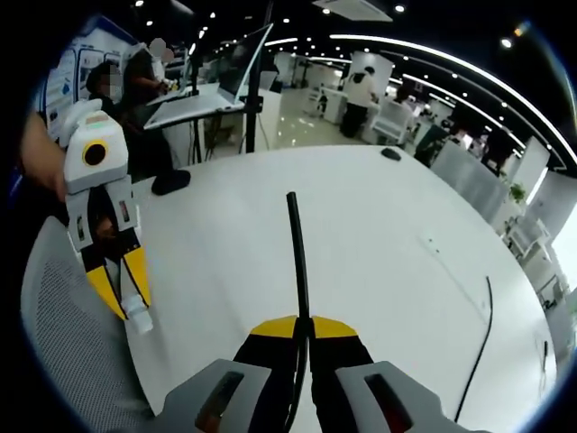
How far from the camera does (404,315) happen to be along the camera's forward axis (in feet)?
0.805

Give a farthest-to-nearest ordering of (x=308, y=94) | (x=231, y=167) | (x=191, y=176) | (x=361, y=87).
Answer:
(x=308, y=94) → (x=361, y=87) → (x=231, y=167) → (x=191, y=176)

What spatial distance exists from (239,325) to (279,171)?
370mm

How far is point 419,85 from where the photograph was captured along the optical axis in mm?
2012

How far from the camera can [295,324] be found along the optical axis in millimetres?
88

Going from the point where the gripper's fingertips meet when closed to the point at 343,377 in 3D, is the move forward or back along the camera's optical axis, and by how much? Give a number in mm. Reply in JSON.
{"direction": "back", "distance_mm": 78}

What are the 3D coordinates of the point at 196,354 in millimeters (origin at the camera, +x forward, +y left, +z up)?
(165, 119, -156)

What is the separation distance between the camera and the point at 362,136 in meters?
3.067

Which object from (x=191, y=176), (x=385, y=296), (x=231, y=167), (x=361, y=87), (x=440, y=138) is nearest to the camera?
(x=385, y=296)

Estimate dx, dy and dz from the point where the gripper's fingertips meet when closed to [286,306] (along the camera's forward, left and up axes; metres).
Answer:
(0.111, 0.018, -0.047)

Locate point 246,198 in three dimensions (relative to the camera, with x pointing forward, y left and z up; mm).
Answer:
(375, 102, 51)

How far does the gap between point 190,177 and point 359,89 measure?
3.270 metres

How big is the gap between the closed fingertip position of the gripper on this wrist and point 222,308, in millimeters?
144

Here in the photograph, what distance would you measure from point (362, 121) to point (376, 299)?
3.443m

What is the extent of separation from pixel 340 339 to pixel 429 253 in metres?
0.395

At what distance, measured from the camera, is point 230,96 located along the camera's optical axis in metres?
0.411

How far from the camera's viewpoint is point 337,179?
495mm

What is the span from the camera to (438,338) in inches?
8.35

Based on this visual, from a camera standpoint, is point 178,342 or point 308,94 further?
point 308,94

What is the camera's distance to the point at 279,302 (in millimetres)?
239

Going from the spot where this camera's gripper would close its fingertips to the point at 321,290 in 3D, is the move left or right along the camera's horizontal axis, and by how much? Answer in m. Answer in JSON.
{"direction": "right", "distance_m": 0.031}

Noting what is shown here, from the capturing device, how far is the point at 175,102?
1.536 ft

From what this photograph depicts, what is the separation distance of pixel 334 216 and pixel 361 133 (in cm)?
334.5

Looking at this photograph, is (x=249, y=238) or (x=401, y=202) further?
(x=401, y=202)

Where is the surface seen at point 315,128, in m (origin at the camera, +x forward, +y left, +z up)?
(3.288, -0.359, 1.808)

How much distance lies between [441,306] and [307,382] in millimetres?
279

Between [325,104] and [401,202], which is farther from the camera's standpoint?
[325,104]
